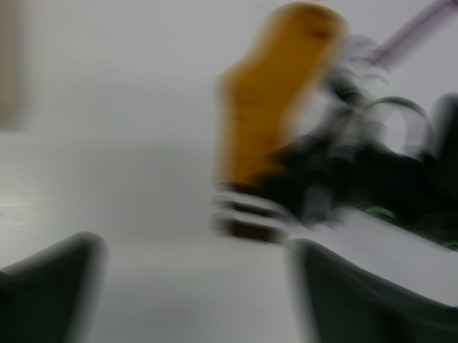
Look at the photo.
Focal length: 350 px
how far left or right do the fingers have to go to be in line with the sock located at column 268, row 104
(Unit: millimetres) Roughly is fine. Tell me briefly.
73 mm to the right, roughly.
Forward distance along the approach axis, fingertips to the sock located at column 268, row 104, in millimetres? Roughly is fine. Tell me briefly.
About 277 mm.
